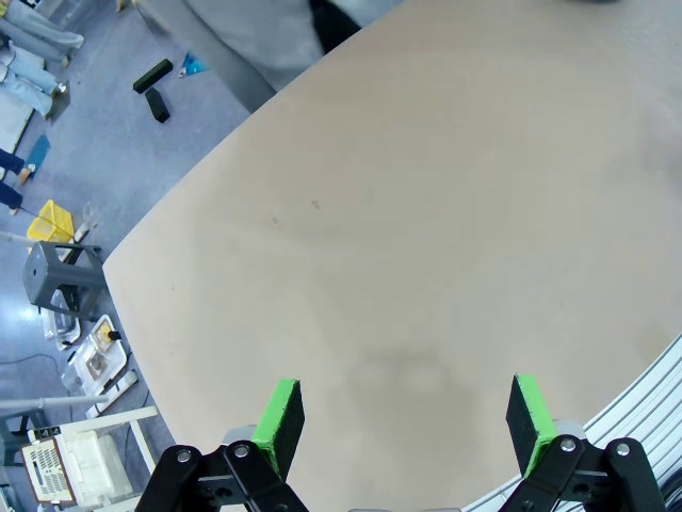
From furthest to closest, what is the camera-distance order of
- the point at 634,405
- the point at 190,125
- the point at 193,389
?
the point at 190,125 → the point at 193,389 → the point at 634,405

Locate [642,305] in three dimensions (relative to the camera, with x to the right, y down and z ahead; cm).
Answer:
(33.7, 4.9, 33.4)

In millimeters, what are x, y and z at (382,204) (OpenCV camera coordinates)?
(50, -68, 452)

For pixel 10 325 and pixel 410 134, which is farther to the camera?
pixel 10 325

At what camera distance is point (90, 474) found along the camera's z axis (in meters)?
1.025

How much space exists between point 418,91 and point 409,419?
402 millimetres

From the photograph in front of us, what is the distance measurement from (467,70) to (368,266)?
28.7 centimetres

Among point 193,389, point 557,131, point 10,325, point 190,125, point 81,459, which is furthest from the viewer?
point 10,325

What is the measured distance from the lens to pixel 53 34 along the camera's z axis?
80.12 inches

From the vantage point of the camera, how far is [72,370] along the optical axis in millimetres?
1696

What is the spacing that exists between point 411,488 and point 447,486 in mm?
41

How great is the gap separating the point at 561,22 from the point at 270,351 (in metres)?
0.608

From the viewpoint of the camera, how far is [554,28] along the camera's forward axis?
1.347 ft

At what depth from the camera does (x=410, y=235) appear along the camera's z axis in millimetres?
436

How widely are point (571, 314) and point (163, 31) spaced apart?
2.567 metres

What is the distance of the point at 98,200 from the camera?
1862mm

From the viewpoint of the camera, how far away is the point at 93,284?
5.379 ft

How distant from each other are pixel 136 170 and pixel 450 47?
180.1cm

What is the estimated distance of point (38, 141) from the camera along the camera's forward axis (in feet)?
7.462

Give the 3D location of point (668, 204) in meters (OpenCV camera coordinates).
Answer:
(0.393, -0.068, 0.335)

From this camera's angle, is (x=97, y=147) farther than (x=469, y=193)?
Yes

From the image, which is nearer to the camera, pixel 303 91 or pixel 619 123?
pixel 619 123

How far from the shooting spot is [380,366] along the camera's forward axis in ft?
1.387
